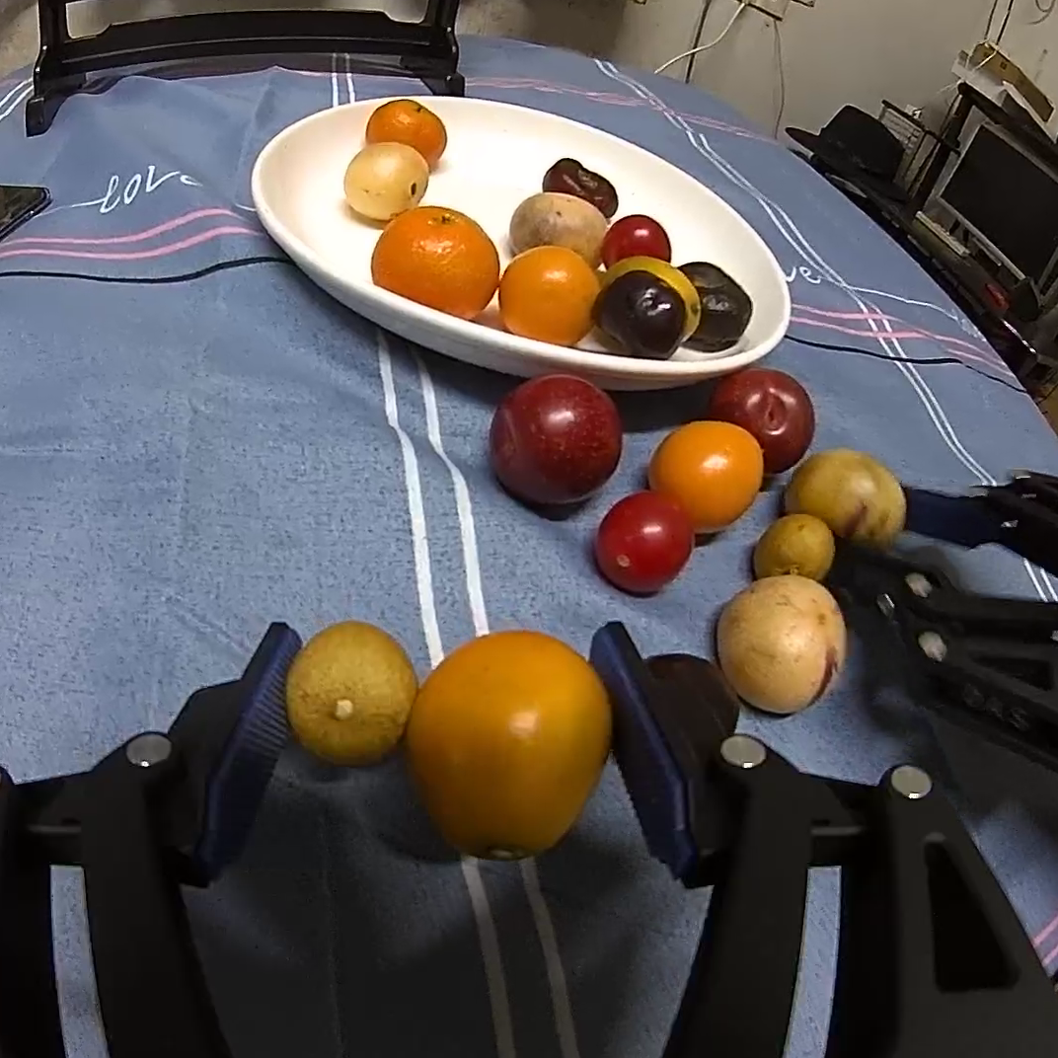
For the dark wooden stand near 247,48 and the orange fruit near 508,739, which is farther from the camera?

dark wooden stand

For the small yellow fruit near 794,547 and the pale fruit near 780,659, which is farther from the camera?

small yellow fruit

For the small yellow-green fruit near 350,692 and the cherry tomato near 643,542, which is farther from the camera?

cherry tomato

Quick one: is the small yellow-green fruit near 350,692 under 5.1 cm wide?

yes

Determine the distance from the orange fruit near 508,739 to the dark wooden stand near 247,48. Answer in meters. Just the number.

0.533

